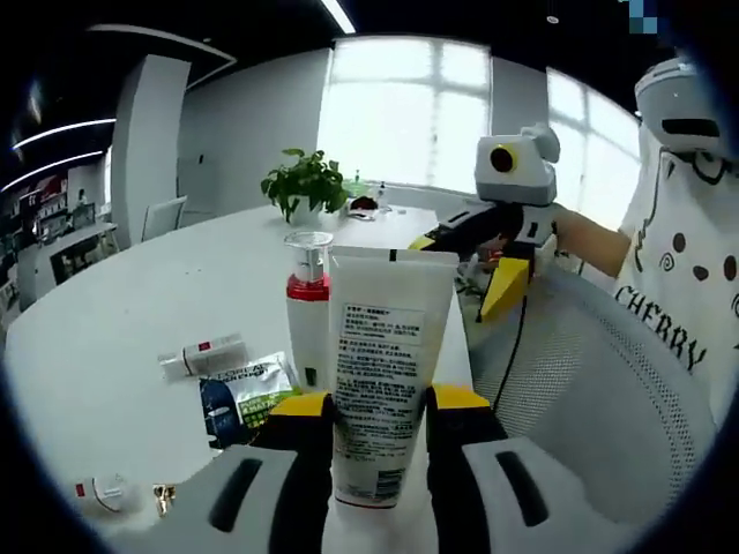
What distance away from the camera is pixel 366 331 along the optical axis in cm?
9.0

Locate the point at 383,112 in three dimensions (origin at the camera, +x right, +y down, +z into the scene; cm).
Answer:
(9.2, -168.0, 210.7)

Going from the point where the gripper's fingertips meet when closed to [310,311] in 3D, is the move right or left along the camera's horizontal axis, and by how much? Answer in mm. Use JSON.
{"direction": "left", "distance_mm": 51}

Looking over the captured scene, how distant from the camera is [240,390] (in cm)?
21.8

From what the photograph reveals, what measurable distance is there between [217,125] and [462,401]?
3.619 m

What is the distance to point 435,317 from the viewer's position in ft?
0.292

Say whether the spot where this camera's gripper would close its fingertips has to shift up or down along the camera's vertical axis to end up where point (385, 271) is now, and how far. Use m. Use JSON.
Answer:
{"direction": "up", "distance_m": 0.052}

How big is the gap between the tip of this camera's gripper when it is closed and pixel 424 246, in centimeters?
11.4

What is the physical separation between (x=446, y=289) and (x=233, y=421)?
235 mm

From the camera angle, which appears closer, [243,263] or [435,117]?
[243,263]

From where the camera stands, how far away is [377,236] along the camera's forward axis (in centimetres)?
90.9

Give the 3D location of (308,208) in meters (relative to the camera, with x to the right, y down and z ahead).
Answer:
(-0.274, -0.281, 0.963)

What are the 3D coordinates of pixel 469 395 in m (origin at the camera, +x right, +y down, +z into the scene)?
(0.040, 0.050, 0.088)

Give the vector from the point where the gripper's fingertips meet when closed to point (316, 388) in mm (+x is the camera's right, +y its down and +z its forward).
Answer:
(-59, 68, 110)

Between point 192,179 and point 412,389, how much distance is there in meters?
3.801

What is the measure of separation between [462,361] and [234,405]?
0.939 ft

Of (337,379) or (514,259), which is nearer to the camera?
(337,379)

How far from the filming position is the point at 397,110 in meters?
2.080

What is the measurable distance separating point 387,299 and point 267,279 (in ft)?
1.521

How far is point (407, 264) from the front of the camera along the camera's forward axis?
86 millimetres

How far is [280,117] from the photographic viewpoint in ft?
7.156

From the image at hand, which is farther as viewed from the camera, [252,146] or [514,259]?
[252,146]

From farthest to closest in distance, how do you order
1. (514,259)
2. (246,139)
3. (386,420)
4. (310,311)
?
(246,139)
(310,311)
(514,259)
(386,420)

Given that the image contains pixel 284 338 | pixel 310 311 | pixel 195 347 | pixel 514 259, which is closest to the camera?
pixel 514 259

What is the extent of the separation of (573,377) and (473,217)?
0.197 metres

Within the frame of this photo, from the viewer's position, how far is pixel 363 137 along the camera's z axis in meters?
2.238

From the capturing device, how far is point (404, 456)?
0.101 m
